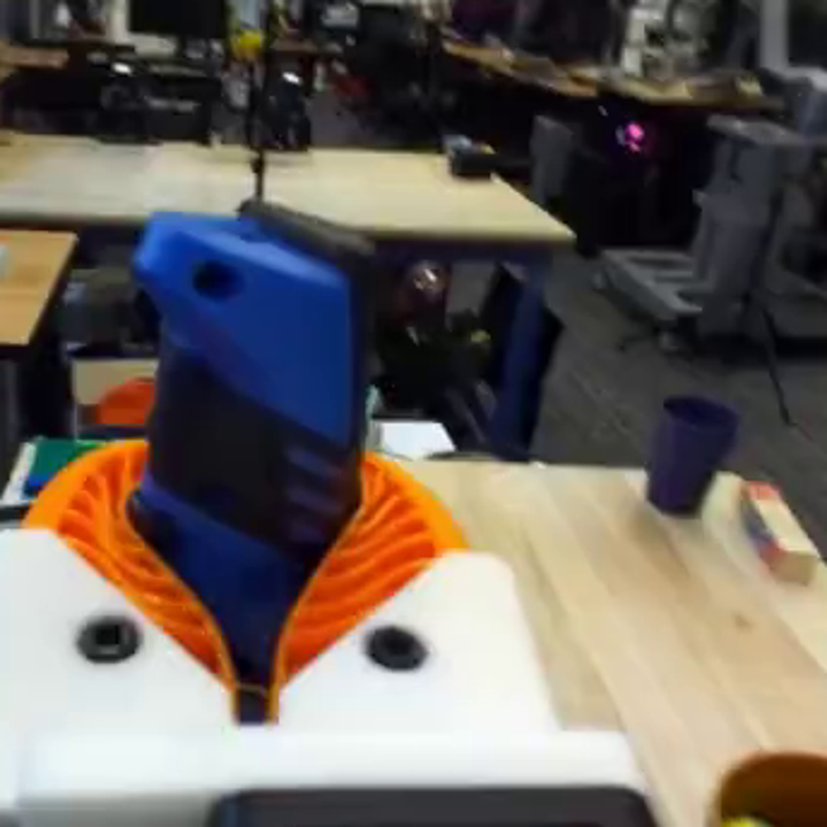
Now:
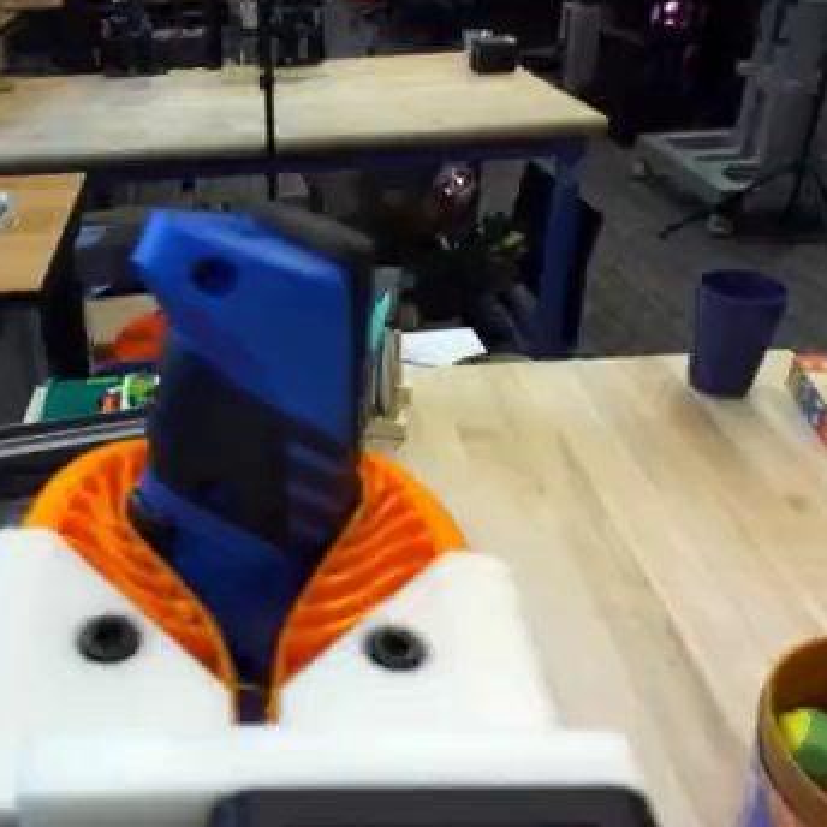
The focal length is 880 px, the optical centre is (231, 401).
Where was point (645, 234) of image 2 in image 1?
[602, 345]
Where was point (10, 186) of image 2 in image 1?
[3, 239]
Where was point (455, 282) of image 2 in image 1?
[421, 375]
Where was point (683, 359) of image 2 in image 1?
[641, 475]
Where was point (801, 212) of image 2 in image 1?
[748, 339]
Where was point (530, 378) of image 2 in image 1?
[496, 477]
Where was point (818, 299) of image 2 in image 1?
[761, 423]
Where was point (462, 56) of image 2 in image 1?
[442, 159]
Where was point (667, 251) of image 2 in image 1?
[622, 364]
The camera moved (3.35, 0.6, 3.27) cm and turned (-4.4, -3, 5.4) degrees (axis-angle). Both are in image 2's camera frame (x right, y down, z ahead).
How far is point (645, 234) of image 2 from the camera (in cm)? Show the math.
Same point in image 1: (602, 345)
Lens distortion: small
With the camera's turn undone = (602, 345) rotated by (4.4, 3, -5.4) degrees = (651, 236)
Disparity in x = 651 - 645 = 6 px, too small to triangulate
Estimated depth ≈ 352.6 cm
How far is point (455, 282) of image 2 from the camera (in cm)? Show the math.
Same point in image 1: (421, 375)
Lens distortion: small
With the camera's turn undone = (421, 375) rotated by (4.4, 3, -5.4) degrees = (464, 286)
Disparity in x = 464 - 455 = 9 px, too small to triangulate
Estimated depth ≈ 267.5 cm
